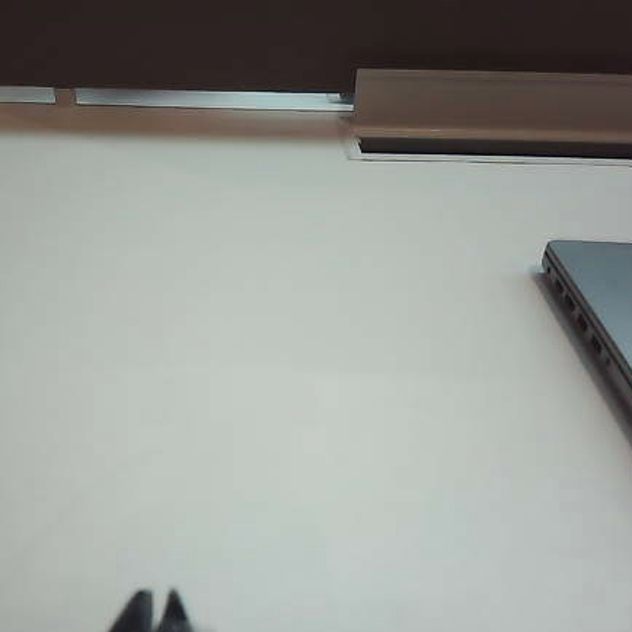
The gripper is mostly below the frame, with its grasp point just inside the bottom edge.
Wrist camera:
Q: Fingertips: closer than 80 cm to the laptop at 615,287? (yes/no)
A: yes
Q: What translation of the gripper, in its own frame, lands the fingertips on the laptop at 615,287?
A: right: 23.6 cm, then down: 7.6 cm, then forward: 29.5 cm
